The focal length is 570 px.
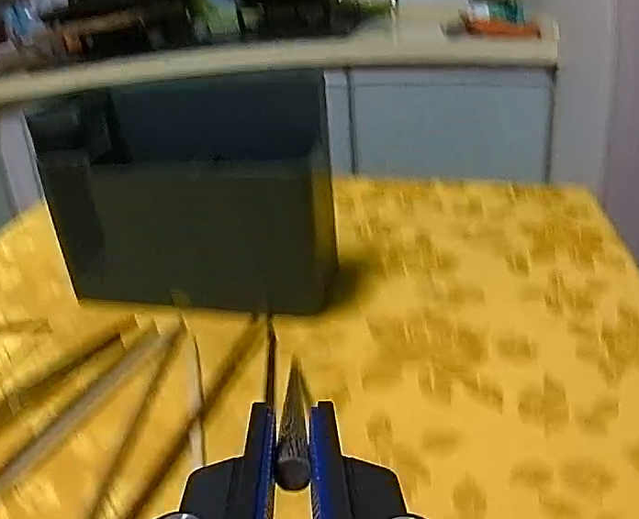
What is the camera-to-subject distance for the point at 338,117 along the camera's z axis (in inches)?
41.56

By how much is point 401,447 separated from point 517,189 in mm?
392

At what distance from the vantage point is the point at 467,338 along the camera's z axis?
365mm

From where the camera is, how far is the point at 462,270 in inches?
17.57

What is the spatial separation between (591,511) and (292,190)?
0.823ft

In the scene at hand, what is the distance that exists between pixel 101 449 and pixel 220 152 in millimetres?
216

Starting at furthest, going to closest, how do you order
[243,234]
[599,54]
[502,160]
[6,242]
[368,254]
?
[502,160]
[599,54]
[6,242]
[368,254]
[243,234]

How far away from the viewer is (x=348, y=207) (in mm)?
570

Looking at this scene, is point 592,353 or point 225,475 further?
point 592,353

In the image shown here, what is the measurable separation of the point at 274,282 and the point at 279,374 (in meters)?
0.069

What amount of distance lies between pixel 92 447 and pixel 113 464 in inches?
0.86

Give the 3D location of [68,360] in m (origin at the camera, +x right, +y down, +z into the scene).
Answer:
(-0.177, 0.071, 0.367)

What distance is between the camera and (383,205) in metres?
0.569

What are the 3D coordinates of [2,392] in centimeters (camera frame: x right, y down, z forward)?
(-21.7, 9.0, 33.7)

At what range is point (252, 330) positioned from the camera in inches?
15.31

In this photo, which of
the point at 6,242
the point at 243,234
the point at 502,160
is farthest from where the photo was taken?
the point at 502,160

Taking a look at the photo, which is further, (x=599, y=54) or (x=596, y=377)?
(x=599, y=54)

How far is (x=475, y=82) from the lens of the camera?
987mm

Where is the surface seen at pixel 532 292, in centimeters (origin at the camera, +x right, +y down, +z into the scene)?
(16.2, 2.4, 40.9)

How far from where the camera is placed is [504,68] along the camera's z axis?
3.168 ft

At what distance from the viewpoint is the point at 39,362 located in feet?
1.210

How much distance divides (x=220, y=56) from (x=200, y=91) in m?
0.713

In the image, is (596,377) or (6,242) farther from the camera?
(6,242)
